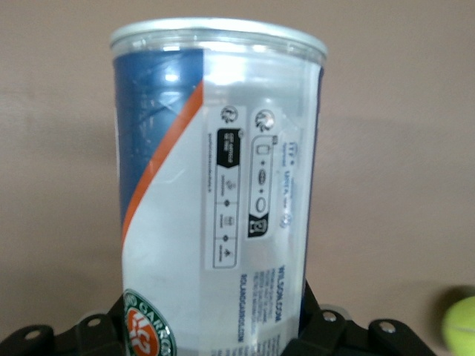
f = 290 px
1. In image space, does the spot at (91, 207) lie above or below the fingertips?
above
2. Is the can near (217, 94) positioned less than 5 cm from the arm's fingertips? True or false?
false
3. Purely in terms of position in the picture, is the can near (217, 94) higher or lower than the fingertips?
higher
